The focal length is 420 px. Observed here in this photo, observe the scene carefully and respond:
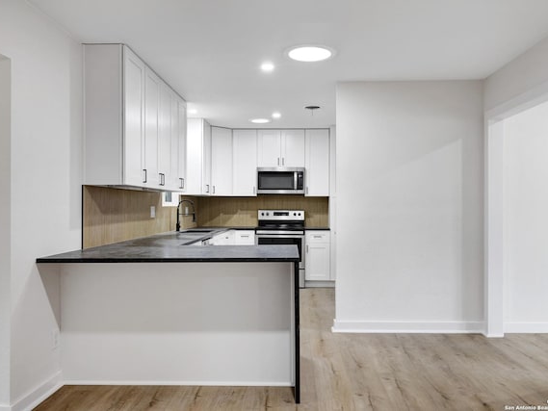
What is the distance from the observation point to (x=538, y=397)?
250 centimetres

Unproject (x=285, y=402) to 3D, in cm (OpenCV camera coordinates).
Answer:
(7, 114, 242)

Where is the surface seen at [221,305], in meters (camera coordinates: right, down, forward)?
(-0.33, 0.63, 2.65)

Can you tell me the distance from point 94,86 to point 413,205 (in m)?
2.78

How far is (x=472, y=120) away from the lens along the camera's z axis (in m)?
3.78

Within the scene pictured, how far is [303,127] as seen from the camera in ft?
19.8

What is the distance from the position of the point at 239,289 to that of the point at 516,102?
99.7 inches

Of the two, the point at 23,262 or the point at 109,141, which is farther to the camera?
the point at 109,141

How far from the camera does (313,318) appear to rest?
14.0 feet

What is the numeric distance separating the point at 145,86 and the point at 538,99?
9.62ft

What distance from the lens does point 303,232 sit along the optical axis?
5.90 metres

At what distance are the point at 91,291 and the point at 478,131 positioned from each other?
3429mm

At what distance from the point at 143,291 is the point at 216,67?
1861 millimetres

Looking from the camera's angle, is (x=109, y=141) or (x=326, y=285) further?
(x=326, y=285)

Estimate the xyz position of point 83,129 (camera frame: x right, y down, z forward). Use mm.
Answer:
(-1313, -524, 2904)

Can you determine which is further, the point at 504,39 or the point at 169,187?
the point at 169,187

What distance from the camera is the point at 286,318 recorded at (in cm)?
265

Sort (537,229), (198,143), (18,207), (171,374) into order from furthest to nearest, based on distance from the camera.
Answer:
1. (198,143)
2. (537,229)
3. (171,374)
4. (18,207)

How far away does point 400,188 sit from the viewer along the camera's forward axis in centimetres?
380

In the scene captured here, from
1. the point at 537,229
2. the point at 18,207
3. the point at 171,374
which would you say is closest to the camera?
the point at 18,207

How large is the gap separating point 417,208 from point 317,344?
1502mm

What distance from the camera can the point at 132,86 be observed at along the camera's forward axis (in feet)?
9.95

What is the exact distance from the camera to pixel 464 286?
376 cm
